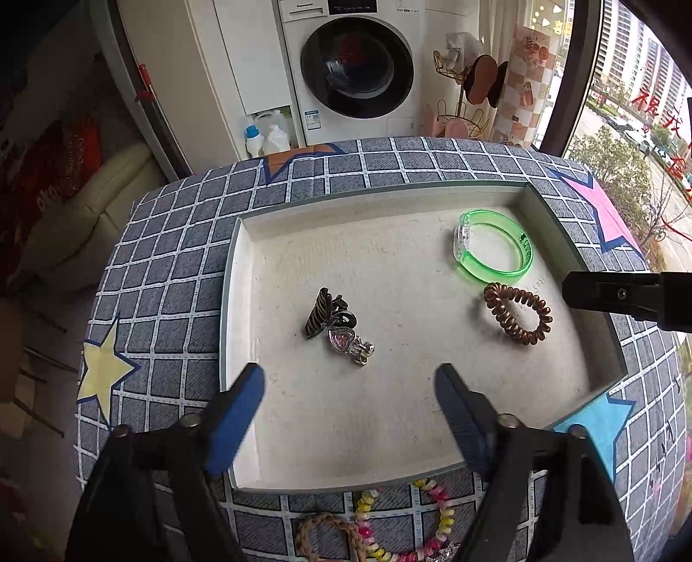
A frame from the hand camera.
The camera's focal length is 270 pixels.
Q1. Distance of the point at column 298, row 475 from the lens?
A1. 14.3cm

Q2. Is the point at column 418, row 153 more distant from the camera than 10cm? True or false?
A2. true

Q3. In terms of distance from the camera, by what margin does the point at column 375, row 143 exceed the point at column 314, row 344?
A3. 11.5cm

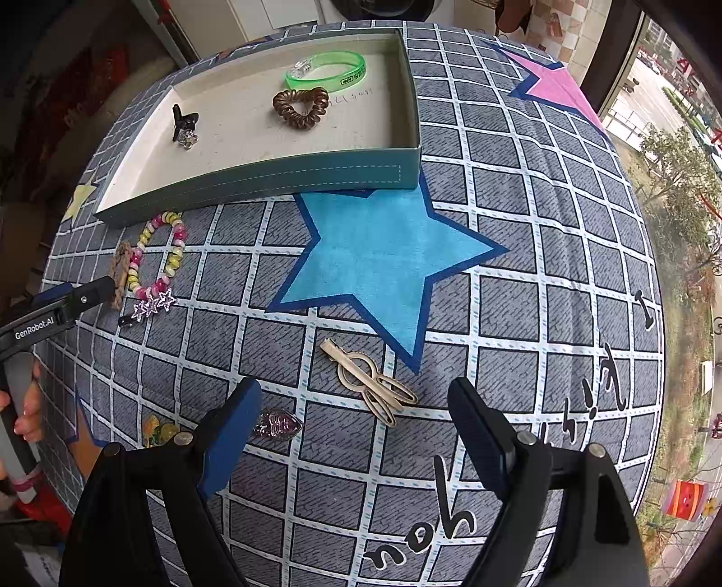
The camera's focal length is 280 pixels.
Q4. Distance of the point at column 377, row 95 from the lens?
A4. 17.9cm

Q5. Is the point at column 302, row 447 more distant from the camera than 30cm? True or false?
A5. false

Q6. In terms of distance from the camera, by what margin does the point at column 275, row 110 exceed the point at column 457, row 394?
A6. 7.2cm

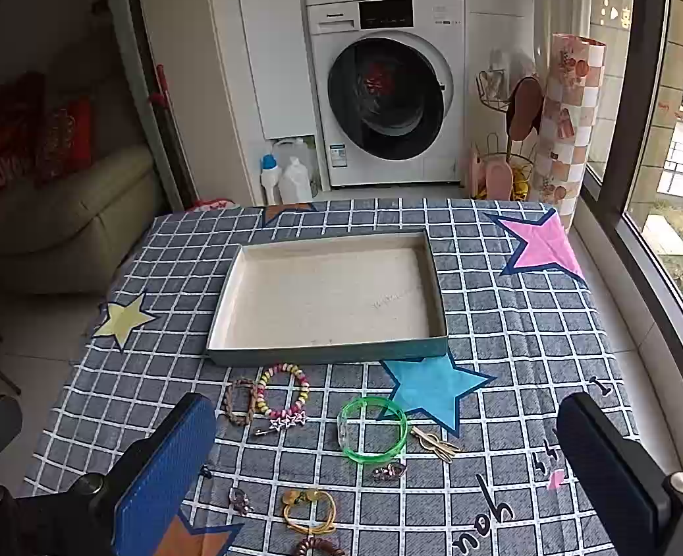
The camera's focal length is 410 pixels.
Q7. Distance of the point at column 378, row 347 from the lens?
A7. 45.2cm

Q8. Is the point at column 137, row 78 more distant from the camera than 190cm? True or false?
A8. false

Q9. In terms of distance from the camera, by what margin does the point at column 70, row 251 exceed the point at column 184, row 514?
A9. 86.4cm

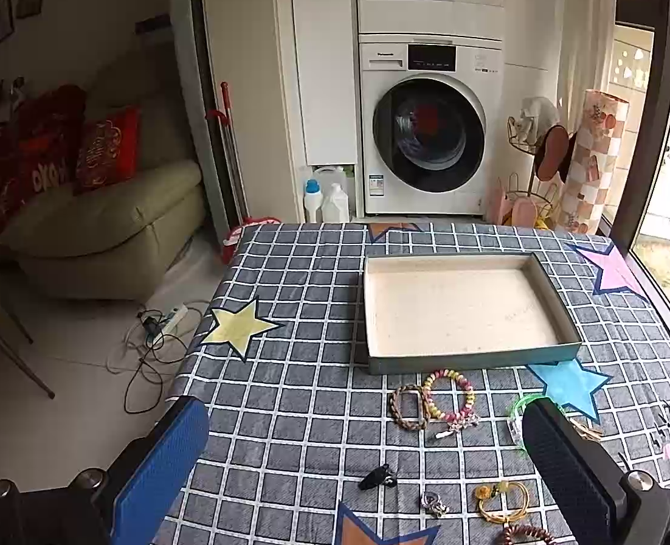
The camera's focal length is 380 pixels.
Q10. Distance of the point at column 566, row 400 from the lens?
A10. 38.4cm

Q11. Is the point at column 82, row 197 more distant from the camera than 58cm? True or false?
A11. true

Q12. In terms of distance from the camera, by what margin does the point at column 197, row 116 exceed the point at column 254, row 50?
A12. 17.2cm

